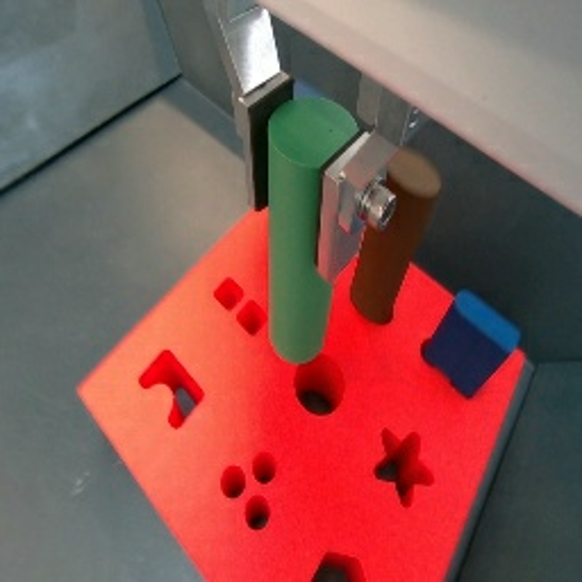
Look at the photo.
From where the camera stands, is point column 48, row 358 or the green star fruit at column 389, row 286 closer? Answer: green star fruit not found
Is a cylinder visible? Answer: yep
